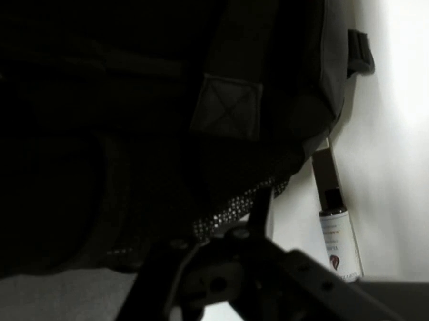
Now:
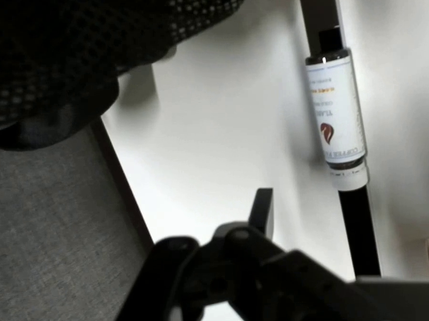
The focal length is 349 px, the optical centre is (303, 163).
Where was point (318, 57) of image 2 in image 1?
[327, 212]
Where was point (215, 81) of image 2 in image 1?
hidden
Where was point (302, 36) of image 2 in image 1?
[316, 198]
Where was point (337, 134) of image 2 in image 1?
[341, 263]
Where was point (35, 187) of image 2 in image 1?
[115, 306]
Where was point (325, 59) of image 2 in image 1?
[332, 213]
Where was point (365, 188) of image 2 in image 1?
hidden
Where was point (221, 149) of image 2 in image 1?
hidden
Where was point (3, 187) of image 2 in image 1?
[97, 304]
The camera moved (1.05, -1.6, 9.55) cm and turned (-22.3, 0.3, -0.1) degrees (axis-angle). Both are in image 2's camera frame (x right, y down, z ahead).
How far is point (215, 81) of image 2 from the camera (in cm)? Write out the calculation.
In image 1: hidden, so can't triangulate
Estimated depth ≈ 21.6 cm
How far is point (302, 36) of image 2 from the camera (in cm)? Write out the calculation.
In image 1: (316, 198)
Lens distortion: small
Without the rotation = (316, 198) rotated by (22.3, -0.3, 0.1) degrees = (315, 59)
Shift in y = 59 − 36 = 23 px
Pixels from centre = 59 − 163 = -104 px
Depth = (focal length × move down − pixels from centre × move ahead) / shift = (349 × (-1.6) − (-104) × 9.55) / 23 = (-558.4 − (-993.2)) / 23 = 434.8 / 23 = 18.9 cm
